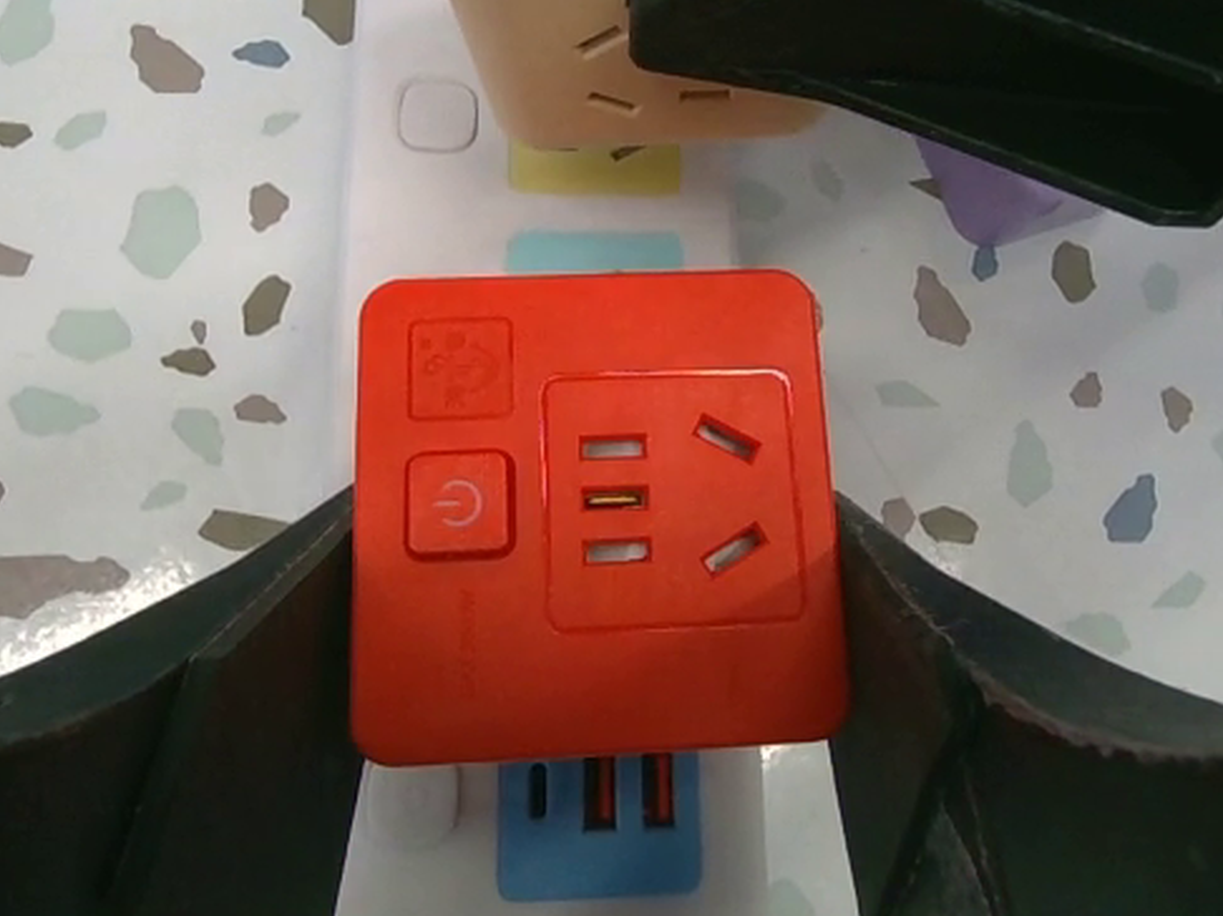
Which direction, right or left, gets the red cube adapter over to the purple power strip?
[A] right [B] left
A
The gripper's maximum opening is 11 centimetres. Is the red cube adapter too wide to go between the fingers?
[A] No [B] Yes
A
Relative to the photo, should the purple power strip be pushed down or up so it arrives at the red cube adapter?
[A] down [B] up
A
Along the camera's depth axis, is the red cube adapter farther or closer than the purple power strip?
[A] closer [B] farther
A
